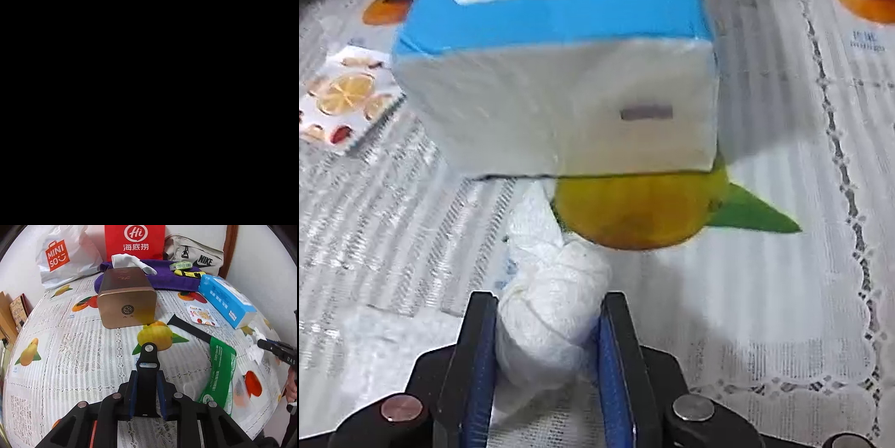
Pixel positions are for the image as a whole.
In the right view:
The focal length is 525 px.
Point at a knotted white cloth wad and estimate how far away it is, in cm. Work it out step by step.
Pixel: (550, 299)
Edges: (509, 283), (604, 296)
Size in the image = sqrt((604 - 509)^2 + (296 - 283)^2) = 96 px
Real size: about 2.2 cm
Depth = focal length * real size / size in the image = 525 * 2.2 / 96 = 12.0 cm
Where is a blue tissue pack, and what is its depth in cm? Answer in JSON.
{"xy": [571, 22], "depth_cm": 13.2}
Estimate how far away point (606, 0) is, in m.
0.13
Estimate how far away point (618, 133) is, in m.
0.15
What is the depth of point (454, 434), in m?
0.07
